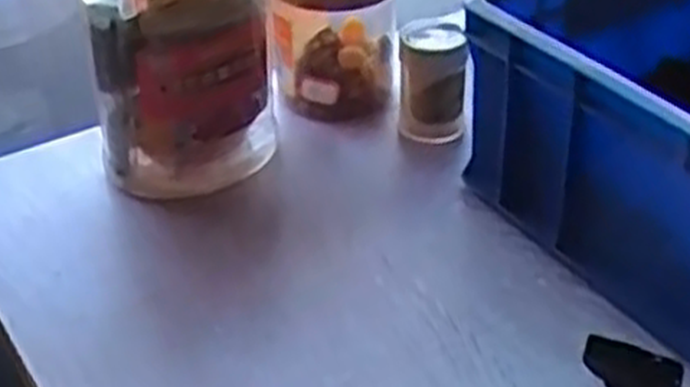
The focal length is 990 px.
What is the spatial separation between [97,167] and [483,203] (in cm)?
24.6

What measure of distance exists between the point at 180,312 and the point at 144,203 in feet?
0.30

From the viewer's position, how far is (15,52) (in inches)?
43.42

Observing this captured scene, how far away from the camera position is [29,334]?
0.53 meters

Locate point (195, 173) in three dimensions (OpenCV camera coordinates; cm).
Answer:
(-9.4, -1.3, 62.1)

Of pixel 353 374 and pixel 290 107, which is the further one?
pixel 290 107

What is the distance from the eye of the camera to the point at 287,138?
0.69 m

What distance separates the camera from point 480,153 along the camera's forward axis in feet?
2.01

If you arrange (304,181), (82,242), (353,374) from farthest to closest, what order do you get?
(304,181) > (82,242) > (353,374)

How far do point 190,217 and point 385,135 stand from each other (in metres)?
0.16

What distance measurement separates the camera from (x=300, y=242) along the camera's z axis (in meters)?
0.60

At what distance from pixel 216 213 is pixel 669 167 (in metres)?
0.28

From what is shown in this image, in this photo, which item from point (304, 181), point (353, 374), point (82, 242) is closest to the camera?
point (353, 374)

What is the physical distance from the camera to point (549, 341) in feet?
1.67

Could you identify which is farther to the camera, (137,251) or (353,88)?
(353,88)

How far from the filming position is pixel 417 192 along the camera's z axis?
25.42 inches

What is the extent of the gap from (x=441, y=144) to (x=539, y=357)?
8.32 inches

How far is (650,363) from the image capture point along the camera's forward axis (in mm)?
486

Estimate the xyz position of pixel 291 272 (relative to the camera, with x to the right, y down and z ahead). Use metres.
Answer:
(-0.031, 0.046, 0.572)

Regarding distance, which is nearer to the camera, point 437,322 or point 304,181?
point 437,322

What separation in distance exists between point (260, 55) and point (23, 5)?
545 millimetres

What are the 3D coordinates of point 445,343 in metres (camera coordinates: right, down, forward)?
(0.052, 0.077, 0.514)

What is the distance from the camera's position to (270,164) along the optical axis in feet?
2.13
